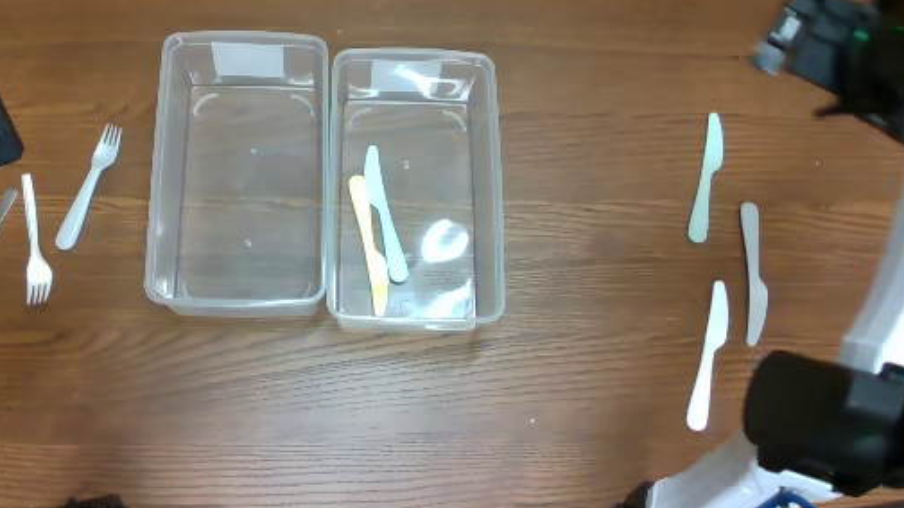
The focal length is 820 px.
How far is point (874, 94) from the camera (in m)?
0.587
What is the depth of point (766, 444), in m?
0.498
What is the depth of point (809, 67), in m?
0.613
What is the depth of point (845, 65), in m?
0.590
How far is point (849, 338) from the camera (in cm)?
47.1
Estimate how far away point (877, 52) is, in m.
0.545
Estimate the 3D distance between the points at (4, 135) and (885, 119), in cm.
62.8
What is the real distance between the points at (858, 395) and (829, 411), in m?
0.017
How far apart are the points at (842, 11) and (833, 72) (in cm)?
4.6
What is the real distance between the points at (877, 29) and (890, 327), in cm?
22.5
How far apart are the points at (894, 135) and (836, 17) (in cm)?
10.4
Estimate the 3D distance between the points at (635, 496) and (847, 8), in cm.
43.7
